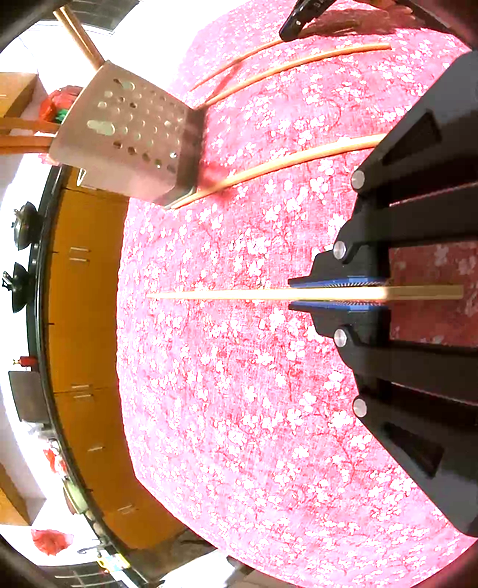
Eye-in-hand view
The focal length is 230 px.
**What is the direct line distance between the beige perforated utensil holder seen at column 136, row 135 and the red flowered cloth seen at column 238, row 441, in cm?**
26.5

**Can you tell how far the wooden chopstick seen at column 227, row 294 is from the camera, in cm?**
15.4

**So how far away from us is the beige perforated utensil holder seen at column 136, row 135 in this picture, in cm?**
14.5

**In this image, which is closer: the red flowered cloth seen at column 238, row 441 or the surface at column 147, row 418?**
red flowered cloth seen at column 238, row 441

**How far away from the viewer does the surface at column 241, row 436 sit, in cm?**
14.9

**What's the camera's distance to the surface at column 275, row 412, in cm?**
13.3

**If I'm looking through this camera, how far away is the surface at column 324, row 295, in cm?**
9.8

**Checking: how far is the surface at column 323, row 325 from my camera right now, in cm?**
8.7

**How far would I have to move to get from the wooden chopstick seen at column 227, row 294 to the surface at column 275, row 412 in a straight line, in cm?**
8.6

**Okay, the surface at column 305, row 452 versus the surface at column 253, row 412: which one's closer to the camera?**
surface at column 305, row 452

